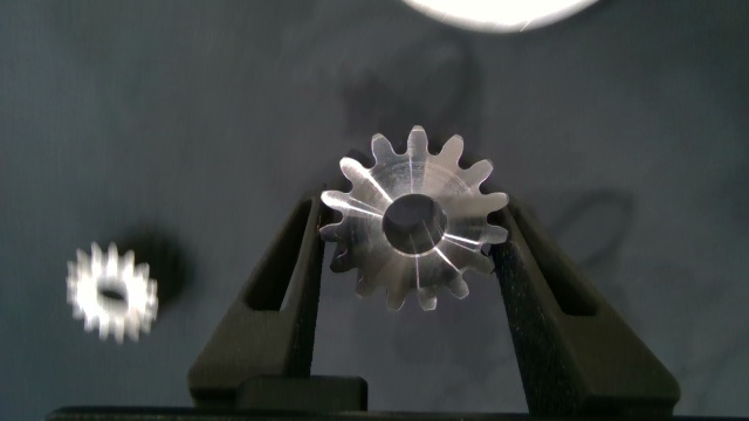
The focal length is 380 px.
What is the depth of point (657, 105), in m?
0.166
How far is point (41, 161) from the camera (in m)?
0.182
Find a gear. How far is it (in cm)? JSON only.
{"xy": [412, 232], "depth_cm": 11.6}
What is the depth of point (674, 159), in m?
0.172
